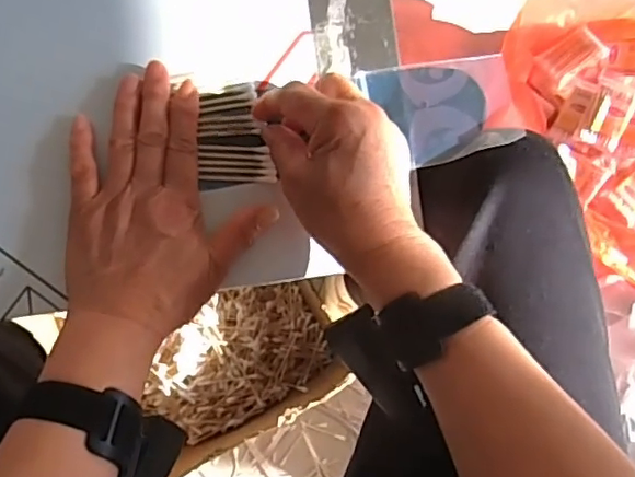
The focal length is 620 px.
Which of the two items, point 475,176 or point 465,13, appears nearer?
point 475,176

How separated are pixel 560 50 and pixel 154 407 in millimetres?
697

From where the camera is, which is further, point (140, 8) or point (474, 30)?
point (474, 30)

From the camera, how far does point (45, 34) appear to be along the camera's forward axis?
15.41 inches

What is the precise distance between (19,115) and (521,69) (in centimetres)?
60.2

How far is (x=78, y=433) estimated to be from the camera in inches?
11.44

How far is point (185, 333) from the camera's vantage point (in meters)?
0.74

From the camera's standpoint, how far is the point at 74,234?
0.36m

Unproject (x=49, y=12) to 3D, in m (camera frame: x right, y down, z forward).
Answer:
(-0.171, -0.144, 0.391)

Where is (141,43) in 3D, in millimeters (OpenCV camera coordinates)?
(-114, -126, 400)

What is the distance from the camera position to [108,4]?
398 mm

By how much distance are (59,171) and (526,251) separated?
0.946ft

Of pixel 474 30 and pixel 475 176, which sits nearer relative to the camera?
pixel 475 176

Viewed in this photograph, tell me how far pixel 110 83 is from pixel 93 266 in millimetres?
122

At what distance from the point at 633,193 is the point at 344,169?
0.63 meters

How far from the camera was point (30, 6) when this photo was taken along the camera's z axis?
0.39m

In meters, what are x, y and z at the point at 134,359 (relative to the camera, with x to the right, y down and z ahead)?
(-0.101, 0.067, 0.333)

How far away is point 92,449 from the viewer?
29.1 cm

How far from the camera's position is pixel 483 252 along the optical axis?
0.38 metres

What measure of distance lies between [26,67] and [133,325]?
0.19 metres

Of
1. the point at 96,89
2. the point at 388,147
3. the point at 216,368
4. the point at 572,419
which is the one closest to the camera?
the point at 572,419

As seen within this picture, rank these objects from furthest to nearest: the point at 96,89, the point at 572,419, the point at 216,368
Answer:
the point at 216,368 → the point at 96,89 → the point at 572,419

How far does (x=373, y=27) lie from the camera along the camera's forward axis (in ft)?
1.38
